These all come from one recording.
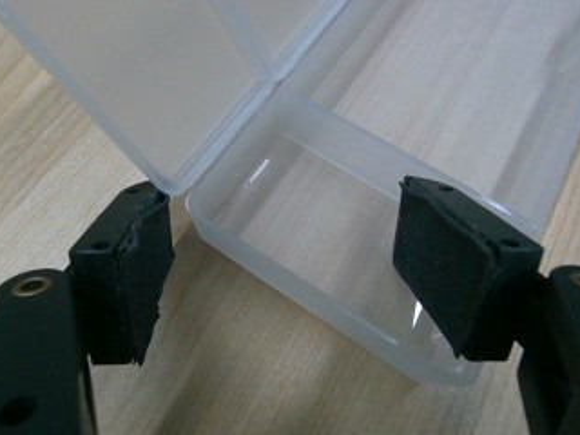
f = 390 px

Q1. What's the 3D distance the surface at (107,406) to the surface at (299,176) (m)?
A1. Approx. 0.079 meters

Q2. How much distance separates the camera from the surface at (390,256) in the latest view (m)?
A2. Approx. 0.111 meters

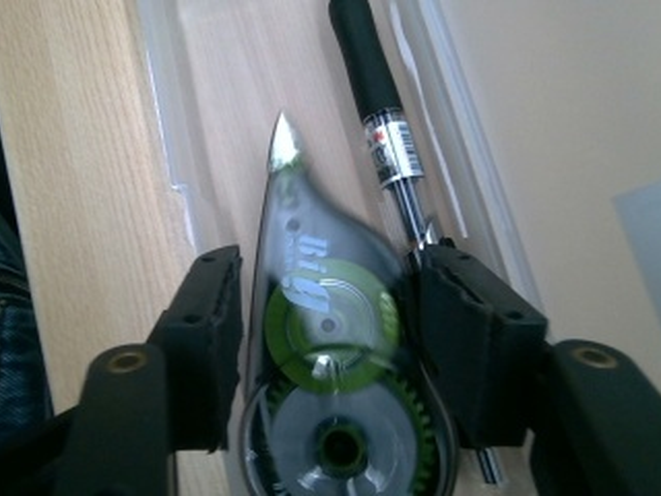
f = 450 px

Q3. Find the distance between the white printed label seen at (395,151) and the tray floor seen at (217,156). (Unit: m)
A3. Approx. 0.050 meters

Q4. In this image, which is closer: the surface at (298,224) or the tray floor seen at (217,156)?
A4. The surface at (298,224)

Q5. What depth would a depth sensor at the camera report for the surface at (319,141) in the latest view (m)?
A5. Approx. 0.127 meters

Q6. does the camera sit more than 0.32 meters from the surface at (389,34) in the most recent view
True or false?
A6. False

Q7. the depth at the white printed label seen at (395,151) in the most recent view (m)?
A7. Approx. 0.121 meters

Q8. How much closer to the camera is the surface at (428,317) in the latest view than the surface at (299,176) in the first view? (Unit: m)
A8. 0.025 meters

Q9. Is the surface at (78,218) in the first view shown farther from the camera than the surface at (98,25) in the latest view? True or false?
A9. False

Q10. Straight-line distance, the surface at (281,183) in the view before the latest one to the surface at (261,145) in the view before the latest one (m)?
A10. Approx. 0.013 meters

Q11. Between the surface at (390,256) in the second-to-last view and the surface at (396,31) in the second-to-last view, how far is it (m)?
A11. Approx. 0.085 meters

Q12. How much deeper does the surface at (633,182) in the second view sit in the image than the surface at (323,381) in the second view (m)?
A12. Approx. 0.032 meters

